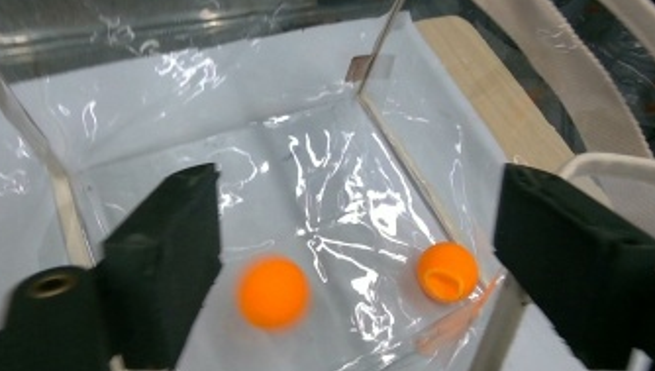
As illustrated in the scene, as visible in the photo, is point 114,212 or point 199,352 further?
point 114,212

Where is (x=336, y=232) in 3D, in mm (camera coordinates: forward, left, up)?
(308, -6, -33)

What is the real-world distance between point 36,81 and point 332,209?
0.237m

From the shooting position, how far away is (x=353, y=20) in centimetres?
40.9

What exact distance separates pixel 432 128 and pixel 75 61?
11.56 inches

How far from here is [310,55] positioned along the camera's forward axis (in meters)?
0.378

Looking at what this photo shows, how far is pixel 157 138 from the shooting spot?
308 millimetres

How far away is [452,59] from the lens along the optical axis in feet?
1.381

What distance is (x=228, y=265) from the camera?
28.1 centimetres

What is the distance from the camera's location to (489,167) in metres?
0.366

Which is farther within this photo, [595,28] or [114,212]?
[114,212]

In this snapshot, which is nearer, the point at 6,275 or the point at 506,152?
the point at 6,275

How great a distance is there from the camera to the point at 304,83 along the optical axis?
36.2cm

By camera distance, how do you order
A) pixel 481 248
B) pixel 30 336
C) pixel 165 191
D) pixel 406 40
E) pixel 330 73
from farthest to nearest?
pixel 406 40
pixel 330 73
pixel 481 248
pixel 165 191
pixel 30 336

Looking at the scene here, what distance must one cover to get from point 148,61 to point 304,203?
6.70 inches

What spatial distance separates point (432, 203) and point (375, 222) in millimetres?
50

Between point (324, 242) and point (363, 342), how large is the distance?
7.0 cm

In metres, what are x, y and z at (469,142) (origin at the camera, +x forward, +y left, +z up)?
(0.376, -0.125, 0.038)

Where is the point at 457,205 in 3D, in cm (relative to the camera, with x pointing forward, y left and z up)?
(34.0, -10.3, -1.5)

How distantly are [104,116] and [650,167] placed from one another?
31.7 cm

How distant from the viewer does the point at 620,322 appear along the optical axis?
0.226ft

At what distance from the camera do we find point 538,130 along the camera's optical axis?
1.323 feet

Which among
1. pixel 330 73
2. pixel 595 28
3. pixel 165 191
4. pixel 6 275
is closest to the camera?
pixel 165 191
